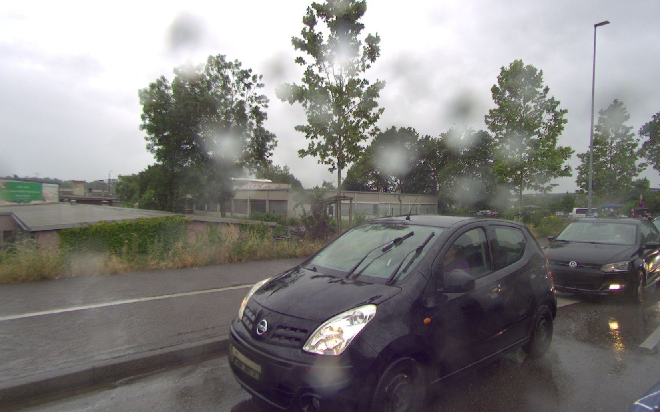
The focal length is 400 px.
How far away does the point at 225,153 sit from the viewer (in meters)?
35.6

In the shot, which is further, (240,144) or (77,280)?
(240,144)

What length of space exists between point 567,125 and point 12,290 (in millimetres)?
21710

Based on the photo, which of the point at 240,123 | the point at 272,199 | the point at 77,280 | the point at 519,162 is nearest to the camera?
the point at 77,280

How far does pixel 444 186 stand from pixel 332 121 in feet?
175

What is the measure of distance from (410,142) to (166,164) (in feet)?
165

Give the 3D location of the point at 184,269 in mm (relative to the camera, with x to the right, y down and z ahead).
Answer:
(-2865, 1206, 7792)

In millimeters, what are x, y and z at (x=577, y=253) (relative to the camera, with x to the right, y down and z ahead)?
(4252, 790, 6843)

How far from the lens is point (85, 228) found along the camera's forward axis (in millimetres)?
16877

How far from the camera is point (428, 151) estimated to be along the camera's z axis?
2734 inches

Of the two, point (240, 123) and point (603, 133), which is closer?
point (603, 133)

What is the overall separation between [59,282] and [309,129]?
27.2 feet

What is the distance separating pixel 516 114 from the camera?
19310 mm

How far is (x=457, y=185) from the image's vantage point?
198 feet

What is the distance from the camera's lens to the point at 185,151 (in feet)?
112

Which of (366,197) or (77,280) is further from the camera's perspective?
(366,197)

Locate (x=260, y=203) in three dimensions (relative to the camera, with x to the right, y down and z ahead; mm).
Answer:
(-9242, -338, 52256)

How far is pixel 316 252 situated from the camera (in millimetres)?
3929

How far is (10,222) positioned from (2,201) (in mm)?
18421

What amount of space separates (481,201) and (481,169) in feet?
18.0

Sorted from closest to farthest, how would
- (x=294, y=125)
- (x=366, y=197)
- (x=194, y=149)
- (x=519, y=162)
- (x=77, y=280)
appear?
(x=77, y=280) < (x=294, y=125) < (x=519, y=162) < (x=194, y=149) < (x=366, y=197)

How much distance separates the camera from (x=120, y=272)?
7243mm

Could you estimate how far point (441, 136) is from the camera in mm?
68018
